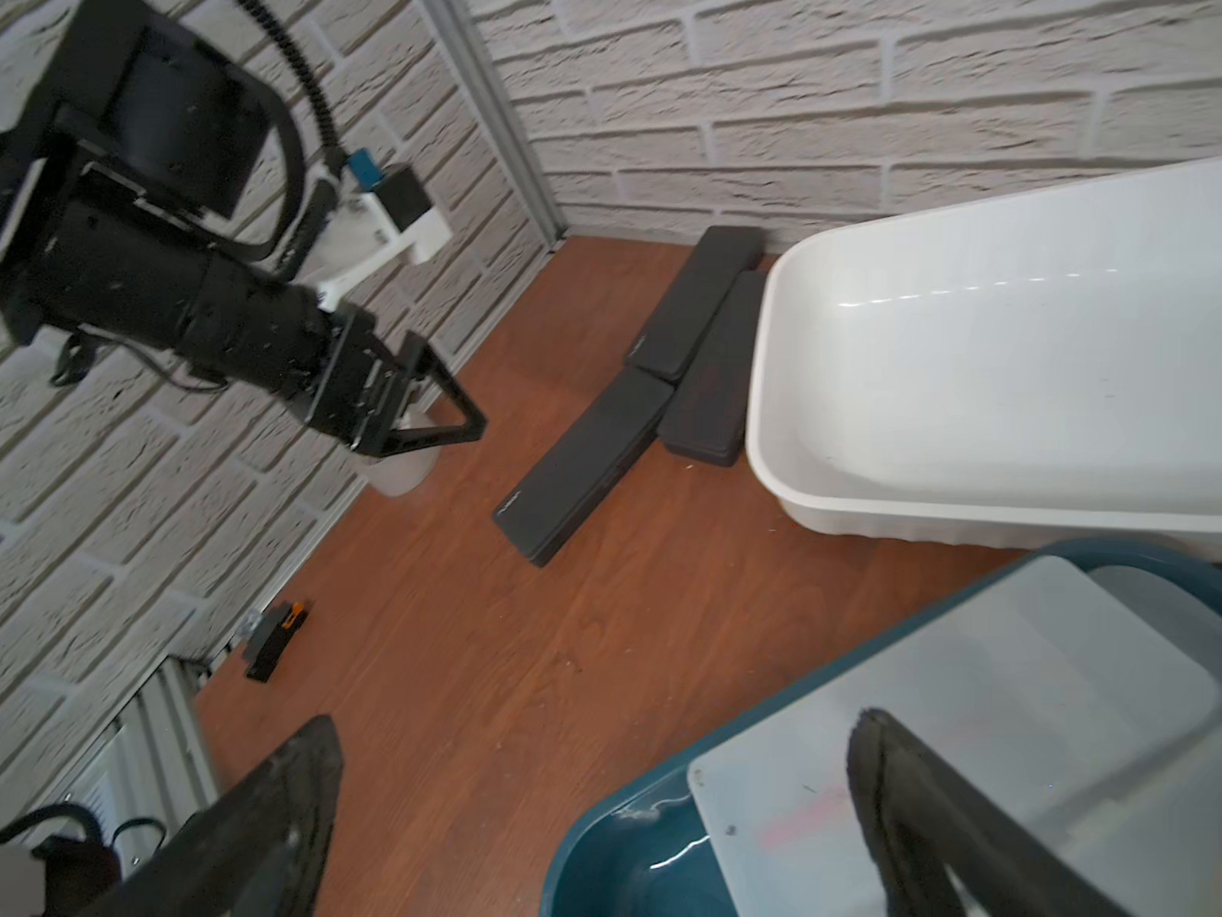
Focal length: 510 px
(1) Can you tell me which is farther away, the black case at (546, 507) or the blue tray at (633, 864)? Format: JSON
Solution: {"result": "black case"}
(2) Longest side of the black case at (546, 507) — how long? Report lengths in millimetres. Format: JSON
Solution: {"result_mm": 192}
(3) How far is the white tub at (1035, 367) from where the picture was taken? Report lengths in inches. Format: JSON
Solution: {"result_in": 14.3}
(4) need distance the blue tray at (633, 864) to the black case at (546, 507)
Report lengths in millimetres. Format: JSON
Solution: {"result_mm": 246}
